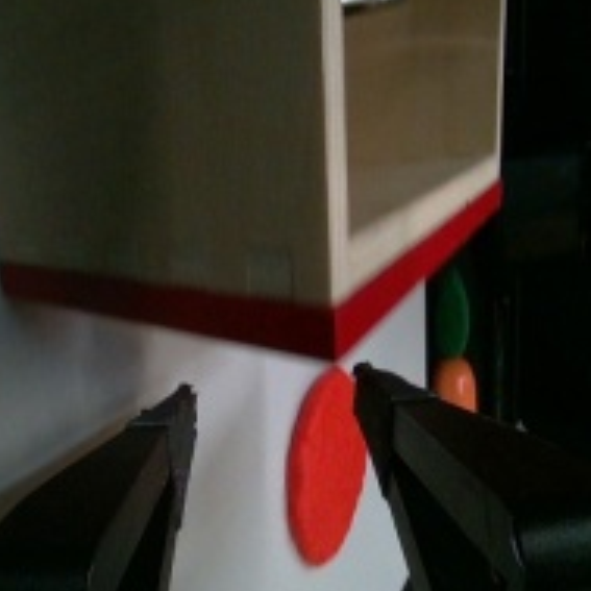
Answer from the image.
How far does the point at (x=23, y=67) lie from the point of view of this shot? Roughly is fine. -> 9cm
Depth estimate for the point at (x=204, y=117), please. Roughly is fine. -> 7cm
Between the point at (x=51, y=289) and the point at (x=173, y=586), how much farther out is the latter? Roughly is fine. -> 5cm
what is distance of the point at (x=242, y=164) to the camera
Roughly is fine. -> 7cm
